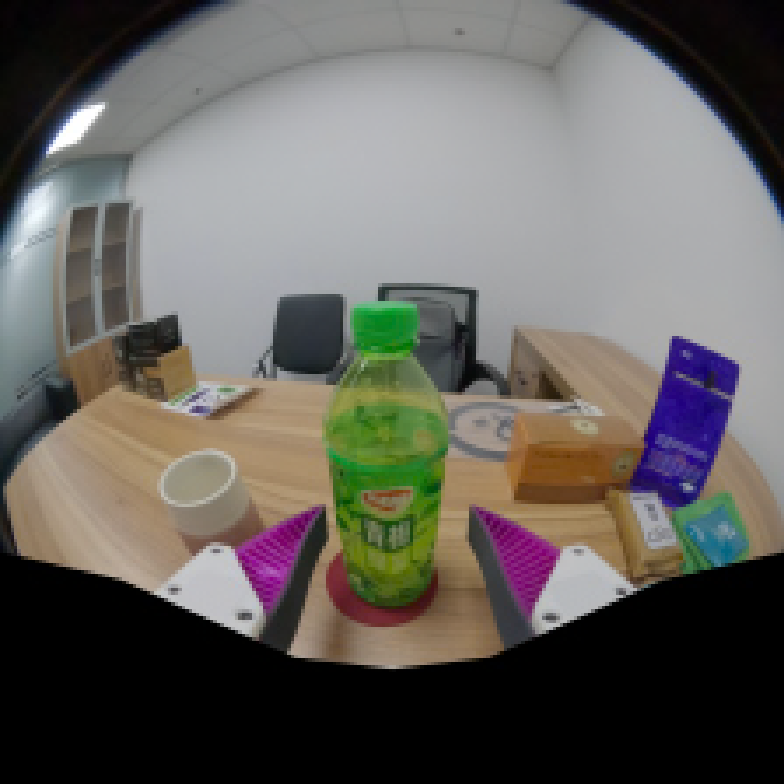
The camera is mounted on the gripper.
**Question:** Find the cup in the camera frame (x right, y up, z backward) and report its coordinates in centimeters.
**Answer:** (-12.8, -8.8, -17.9)

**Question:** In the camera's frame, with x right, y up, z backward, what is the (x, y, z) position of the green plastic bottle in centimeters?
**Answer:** (-0.3, -1.3, -12.7)

